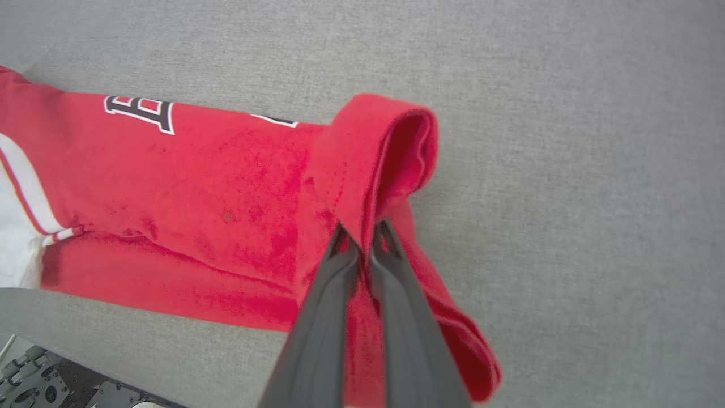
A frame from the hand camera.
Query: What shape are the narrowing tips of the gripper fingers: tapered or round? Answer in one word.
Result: Tapered
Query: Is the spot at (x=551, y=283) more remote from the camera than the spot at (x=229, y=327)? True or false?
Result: false
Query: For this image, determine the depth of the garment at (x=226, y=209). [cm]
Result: Approximately 16.9 cm.
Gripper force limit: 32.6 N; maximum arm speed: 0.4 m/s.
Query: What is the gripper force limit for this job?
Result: The gripper force limit is 32.6 N.
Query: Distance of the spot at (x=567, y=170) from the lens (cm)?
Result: The depth is 15.8 cm.
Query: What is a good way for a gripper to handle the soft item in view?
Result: Pinch a fold of the fabric gently and lift it slowly so it doesn't slip or snag.
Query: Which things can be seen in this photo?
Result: A red and white piece of fabric with dark lettering, two gripper fingers, a grey surface and part of a dark mechanical-looking object in the corner.
